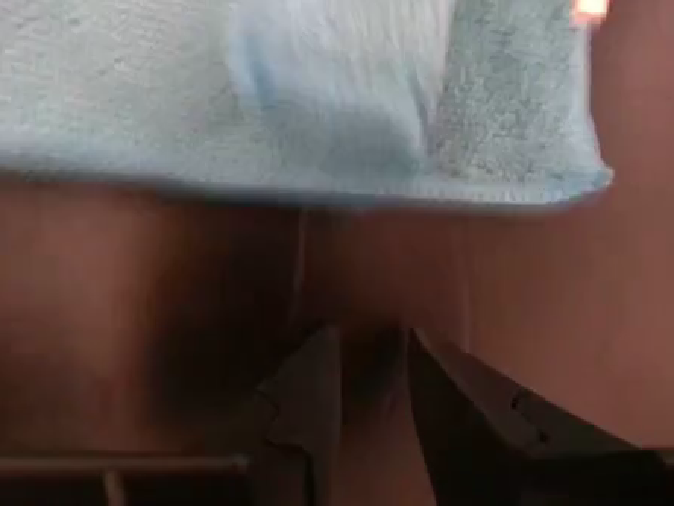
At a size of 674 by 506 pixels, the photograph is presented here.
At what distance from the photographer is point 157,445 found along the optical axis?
0.097 m

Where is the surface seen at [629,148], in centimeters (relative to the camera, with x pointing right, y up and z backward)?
(8.0, 2.9, -13.6)

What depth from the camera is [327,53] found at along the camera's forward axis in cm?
10.5

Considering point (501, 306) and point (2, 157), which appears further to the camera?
point (501, 306)

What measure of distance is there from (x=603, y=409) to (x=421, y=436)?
0.218ft

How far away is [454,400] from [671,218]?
104 millimetres

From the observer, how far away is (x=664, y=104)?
140 millimetres

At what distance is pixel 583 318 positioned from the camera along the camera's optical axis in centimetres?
13.0

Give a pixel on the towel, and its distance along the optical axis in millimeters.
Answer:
(237, 79), 100 millimeters

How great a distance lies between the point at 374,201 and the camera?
11.1 centimetres

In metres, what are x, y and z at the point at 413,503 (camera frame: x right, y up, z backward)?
(0.018, -0.059, -0.114)

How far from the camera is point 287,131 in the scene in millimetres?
104

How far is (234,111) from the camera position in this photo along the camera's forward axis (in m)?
0.101

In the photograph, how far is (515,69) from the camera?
12.2 cm

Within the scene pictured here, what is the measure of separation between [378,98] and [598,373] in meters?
0.093
